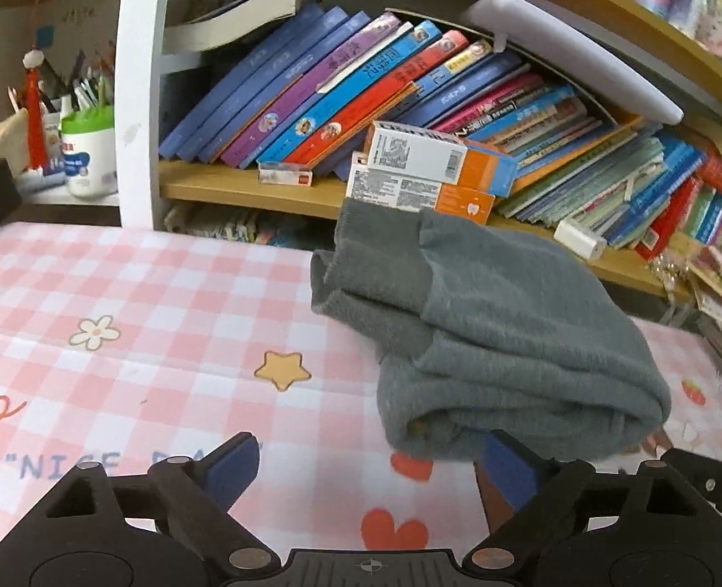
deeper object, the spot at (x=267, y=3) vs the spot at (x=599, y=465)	the spot at (x=267, y=3)
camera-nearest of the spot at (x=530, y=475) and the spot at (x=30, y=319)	the spot at (x=530, y=475)
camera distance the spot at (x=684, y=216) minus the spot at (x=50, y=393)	23 cm
